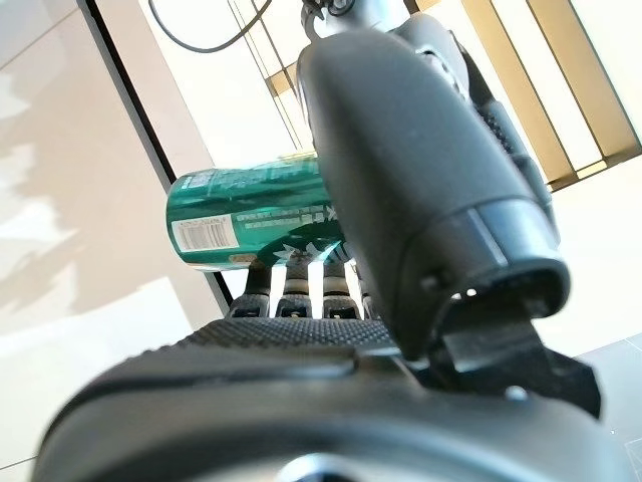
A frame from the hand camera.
What's the depth to the surface at (165, 246)?
A. 11.8 inches B. 25.9 inches
A. 11.8 inches
What's the depth to the surface at (218, 280)?
A. 11.6 inches B. 7.9 inches
A. 11.6 inches
How much is the distance from the surface at (218, 280) to the surface at (165, 246)?
A. 5.1 inches B. 2.5 inches C. 1.2 inches
B. 2.5 inches
